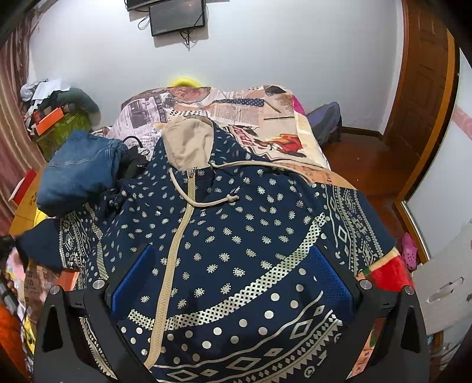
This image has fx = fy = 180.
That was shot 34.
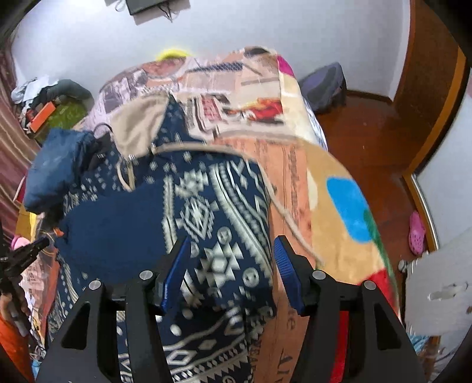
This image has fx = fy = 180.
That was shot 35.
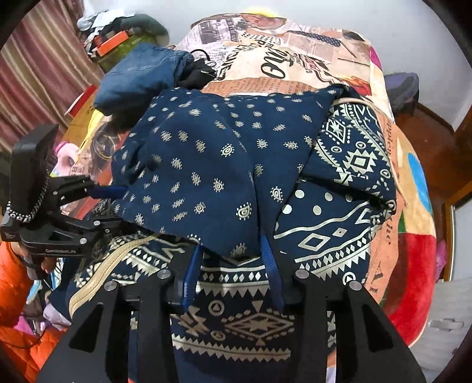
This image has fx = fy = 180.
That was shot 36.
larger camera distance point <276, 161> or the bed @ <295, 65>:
the bed @ <295, 65>
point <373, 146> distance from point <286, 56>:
34.3 centimeters
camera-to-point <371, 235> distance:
12.2 centimeters
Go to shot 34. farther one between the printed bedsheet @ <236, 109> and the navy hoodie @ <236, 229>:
the printed bedsheet
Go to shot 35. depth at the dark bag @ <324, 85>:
95.2 centimeters
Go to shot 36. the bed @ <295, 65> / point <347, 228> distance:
33.3 centimeters
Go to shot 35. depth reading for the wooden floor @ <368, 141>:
95.0 centimeters
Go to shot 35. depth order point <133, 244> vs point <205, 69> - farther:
point <205, 69>
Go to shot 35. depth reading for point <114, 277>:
15.1 centimeters
